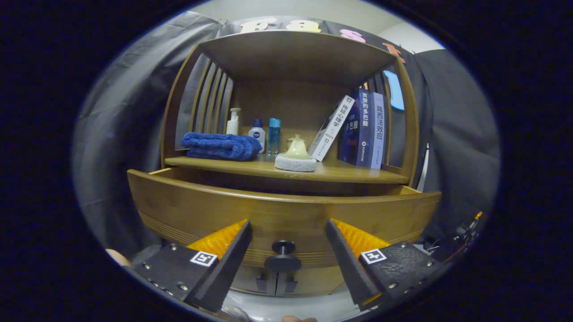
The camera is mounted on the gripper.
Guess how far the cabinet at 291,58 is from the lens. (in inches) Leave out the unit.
13.6
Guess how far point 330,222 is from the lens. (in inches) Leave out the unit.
5.1
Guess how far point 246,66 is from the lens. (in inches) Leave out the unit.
15.7
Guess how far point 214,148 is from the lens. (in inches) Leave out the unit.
11.1
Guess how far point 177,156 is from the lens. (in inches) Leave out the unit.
10.8
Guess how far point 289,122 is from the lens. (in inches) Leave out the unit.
22.3
